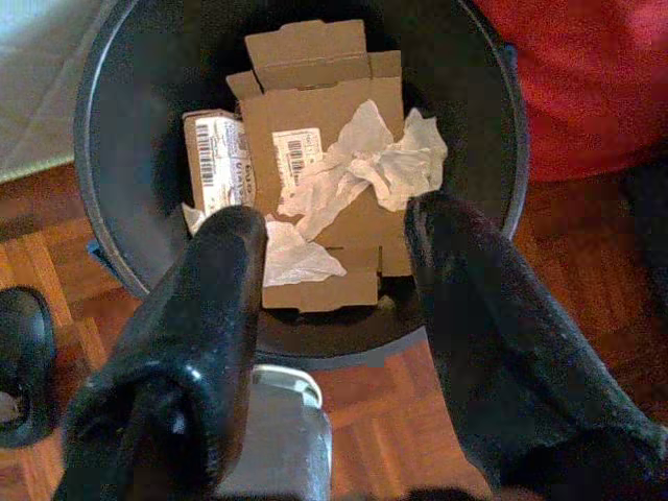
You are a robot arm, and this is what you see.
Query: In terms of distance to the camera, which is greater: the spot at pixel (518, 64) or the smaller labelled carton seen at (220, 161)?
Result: smaller labelled carton seen at (220, 161)
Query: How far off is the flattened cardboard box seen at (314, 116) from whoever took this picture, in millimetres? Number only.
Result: 387
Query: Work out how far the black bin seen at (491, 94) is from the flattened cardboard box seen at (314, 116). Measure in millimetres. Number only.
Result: 156
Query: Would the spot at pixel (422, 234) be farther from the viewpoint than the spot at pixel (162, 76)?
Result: Nope
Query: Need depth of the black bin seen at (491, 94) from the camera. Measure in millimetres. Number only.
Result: 305
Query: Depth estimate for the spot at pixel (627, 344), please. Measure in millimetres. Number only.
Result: 614
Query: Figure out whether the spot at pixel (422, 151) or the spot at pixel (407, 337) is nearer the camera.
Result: spot at pixel (407, 337)
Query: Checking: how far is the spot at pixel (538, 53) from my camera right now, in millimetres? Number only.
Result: 288
